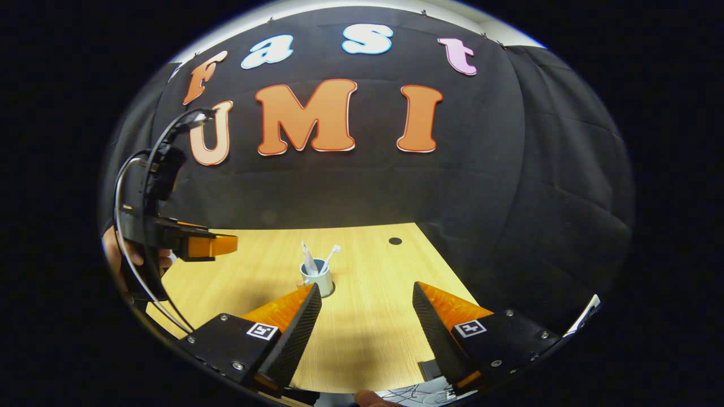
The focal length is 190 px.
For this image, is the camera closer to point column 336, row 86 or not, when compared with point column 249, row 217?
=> yes
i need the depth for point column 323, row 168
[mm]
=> 639 mm
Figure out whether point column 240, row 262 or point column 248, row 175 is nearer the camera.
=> point column 240, row 262
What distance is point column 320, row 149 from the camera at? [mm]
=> 599 mm
